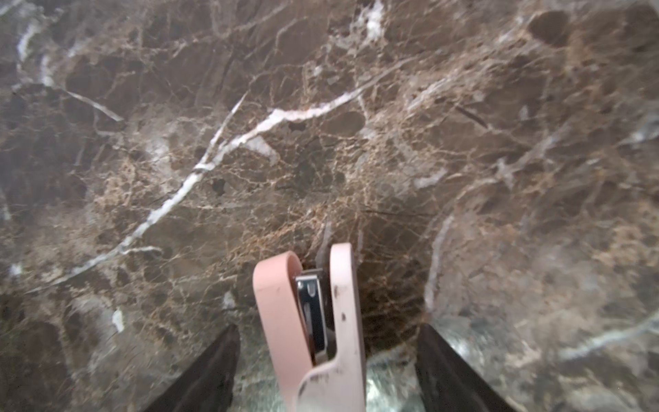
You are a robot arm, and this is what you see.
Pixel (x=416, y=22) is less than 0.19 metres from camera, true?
yes
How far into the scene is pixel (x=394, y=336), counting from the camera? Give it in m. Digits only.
0.108
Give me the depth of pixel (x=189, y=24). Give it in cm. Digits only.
13.0
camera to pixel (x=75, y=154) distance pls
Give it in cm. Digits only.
13.7
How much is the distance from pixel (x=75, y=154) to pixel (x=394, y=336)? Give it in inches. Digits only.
8.0
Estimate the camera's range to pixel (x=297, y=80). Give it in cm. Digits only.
11.9
